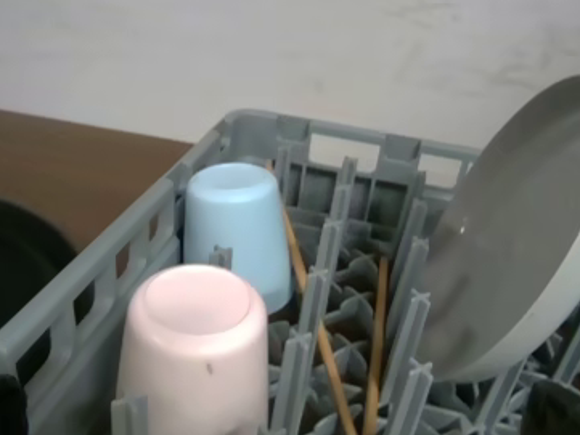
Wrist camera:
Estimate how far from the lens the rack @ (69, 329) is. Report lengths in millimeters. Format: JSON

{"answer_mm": 236}

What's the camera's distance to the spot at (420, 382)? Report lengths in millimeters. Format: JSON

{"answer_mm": 227}

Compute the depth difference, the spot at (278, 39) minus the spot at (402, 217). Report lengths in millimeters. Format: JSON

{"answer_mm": 112}

